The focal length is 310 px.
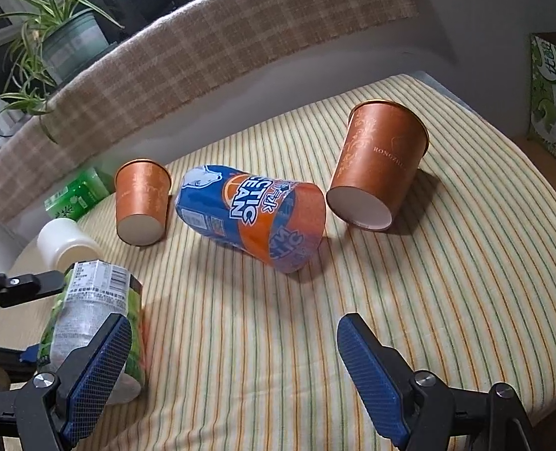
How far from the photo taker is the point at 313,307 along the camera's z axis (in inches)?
8.03

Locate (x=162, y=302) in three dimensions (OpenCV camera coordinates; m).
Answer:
(-0.102, 0.070, 0.255)

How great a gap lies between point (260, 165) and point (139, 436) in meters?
0.29

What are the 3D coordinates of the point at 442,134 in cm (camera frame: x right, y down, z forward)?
(16.8, -9.1, 26.8)

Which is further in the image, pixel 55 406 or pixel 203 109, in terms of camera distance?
pixel 203 109

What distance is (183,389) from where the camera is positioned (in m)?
0.19

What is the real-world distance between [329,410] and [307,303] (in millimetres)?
76

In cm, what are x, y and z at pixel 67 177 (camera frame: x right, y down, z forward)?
(-38.3, -9.3, 46.3)

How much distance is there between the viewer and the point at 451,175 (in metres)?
0.23

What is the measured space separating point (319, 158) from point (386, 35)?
0.844 feet

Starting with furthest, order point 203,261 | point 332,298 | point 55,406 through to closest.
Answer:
point 203,261, point 332,298, point 55,406

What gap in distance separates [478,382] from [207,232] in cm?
22.5

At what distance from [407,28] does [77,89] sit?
515 millimetres

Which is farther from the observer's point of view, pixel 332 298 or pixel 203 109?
pixel 203 109

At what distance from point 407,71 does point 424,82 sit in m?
0.10

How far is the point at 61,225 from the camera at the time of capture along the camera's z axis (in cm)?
31.0

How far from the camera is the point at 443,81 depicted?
17.21 inches

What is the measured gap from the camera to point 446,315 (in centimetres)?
16.5

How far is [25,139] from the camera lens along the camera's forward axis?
39.0 cm

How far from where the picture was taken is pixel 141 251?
12.47 inches

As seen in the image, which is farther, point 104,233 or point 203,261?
point 104,233

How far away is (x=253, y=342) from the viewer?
202 mm

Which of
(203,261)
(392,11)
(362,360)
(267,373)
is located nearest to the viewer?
(362,360)
